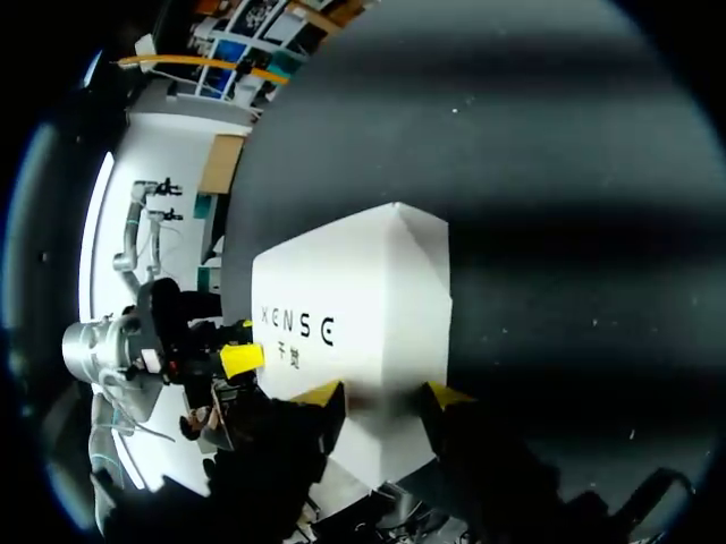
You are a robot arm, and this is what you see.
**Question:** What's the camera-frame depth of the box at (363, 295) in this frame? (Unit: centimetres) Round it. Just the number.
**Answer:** 11

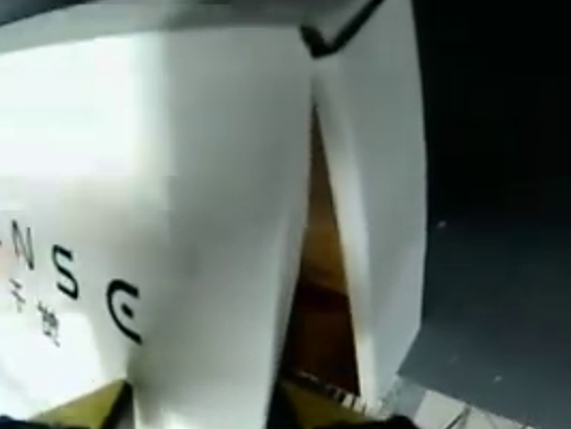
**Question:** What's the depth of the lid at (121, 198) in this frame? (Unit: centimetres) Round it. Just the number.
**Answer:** 9

